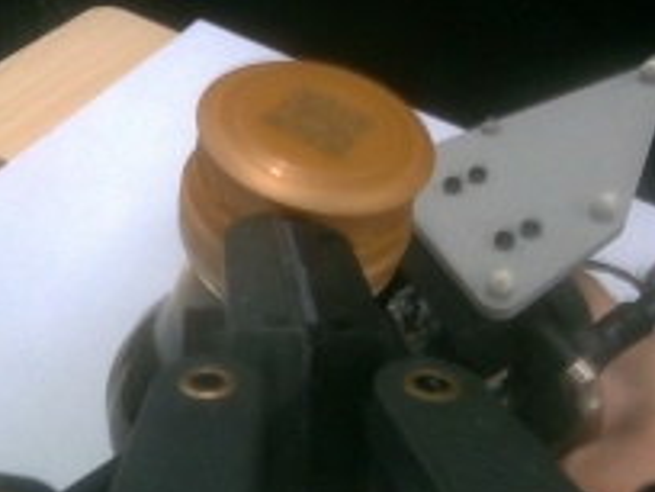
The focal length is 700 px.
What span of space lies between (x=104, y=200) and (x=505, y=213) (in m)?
0.309

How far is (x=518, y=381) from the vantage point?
19.7 cm

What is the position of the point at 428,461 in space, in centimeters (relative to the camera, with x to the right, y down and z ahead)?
(0.8, 1.9, 6.4)

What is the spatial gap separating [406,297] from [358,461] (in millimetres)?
137

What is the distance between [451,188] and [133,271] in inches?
9.97

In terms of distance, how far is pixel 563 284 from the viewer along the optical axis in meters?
0.180

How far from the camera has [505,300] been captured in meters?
0.158

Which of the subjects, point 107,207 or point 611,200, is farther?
point 107,207

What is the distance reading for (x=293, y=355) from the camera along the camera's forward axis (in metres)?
0.080

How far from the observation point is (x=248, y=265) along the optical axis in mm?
95

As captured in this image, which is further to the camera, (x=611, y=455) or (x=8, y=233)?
(x=8, y=233)

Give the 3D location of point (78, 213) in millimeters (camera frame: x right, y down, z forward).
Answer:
(-153, -19, 409)

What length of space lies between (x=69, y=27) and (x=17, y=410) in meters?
0.387

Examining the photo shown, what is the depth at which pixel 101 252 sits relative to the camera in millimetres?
394

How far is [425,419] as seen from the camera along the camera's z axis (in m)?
0.069

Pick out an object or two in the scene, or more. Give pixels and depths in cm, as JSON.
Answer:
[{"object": "grey three-cornered plate", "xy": [541, 188], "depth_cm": 17.7}]

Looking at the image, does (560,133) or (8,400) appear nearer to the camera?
(560,133)

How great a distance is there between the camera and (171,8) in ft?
3.949
